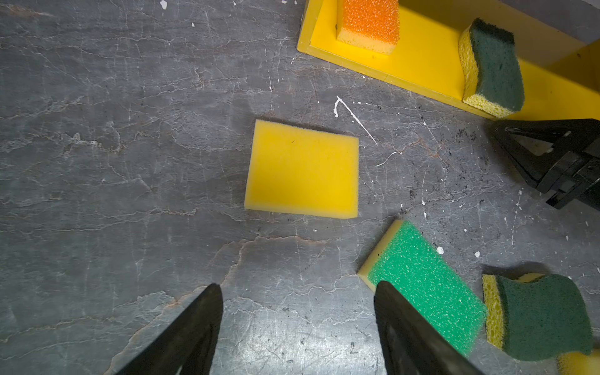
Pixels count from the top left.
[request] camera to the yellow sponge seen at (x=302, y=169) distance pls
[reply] 18.1 cm
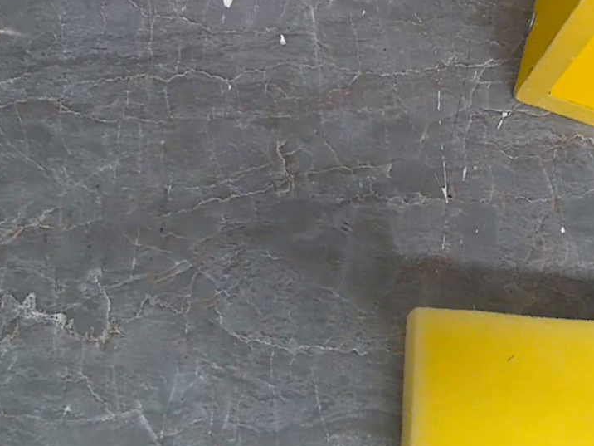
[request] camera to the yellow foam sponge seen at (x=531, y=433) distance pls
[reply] 18.6 cm
